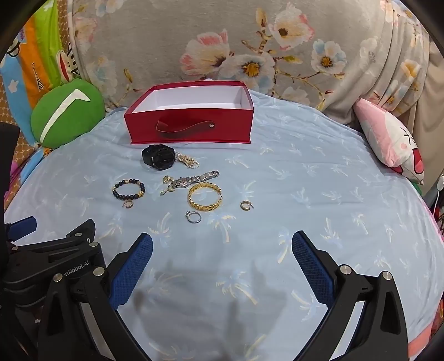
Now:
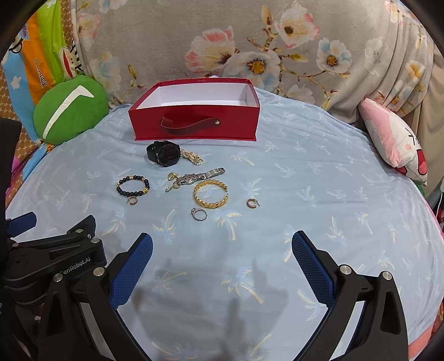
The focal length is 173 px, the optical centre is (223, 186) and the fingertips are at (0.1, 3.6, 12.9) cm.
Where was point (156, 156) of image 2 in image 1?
[151, 160]
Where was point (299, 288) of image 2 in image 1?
[293, 289]
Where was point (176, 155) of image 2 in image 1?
[171, 158]
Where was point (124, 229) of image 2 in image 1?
[121, 233]
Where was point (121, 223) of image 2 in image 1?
[118, 227]
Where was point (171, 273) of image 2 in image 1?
[166, 275]
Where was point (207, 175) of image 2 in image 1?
[201, 178]
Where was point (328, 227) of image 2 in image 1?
[322, 228]
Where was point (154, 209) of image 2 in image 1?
[150, 213]
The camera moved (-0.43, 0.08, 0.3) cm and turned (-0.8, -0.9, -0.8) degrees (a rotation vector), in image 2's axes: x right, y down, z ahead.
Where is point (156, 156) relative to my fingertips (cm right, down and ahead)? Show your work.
In image 1: (151, 160)
Lens distortion: small
With the camera's turn undone = (151, 160) rotated by (0.8, 0.9, 0.8) degrees = (154, 157)
Disparity in x = 154 − 156 = -2 px, too small to triangulate
Estimated depth ≈ 31.6 cm
Right of the camera ≈ -13.0 cm
Down from the camera ≈ -5.9 cm
From the fingertips = (right, down, depth) − fingertips = (-13.0, -5.9, 31.6) − (0.1, 3.6, 12.9) = (-13.1, -9.5, 18.7) cm
Would the fingertips close on that exact spot? no
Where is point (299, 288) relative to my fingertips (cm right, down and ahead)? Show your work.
In image 1: (293, 289)
Lens distortion: too large to triangulate
Estimated depth ≈ 17.1 cm
Right of the camera ≈ 9.4 cm
Down from the camera ≈ 12.5 cm
From the fingertips = (right, down, depth) − fingertips = (9.4, 12.5, 17.1) − (0.1, 3.6, 12.9) = (9.3, 8.9, 4.2) cm
Would the fingertips close on that exact spot? no
